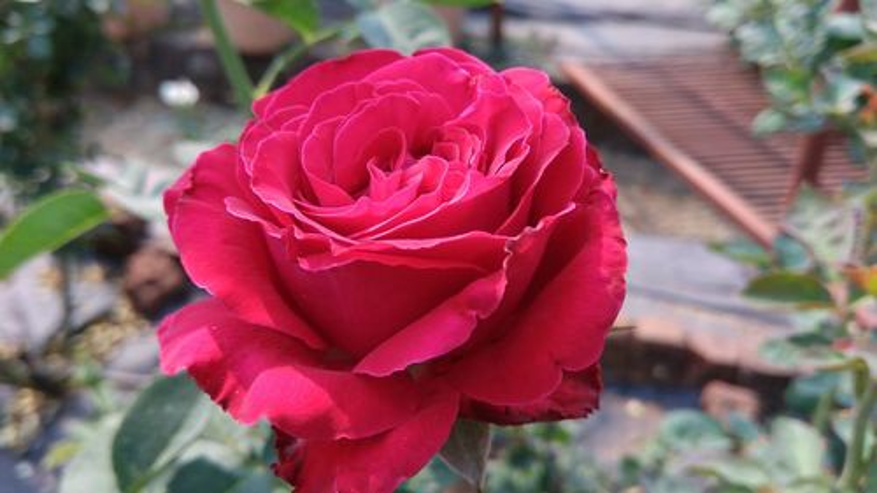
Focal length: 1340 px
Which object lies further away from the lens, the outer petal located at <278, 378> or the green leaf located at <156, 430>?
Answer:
the green leaf
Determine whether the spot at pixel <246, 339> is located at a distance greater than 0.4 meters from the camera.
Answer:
no
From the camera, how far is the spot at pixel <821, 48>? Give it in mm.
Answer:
440 millimeters
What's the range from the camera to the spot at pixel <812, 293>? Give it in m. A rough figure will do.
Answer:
0.41 meters
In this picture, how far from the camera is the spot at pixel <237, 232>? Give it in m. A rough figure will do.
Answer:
0.28 meters
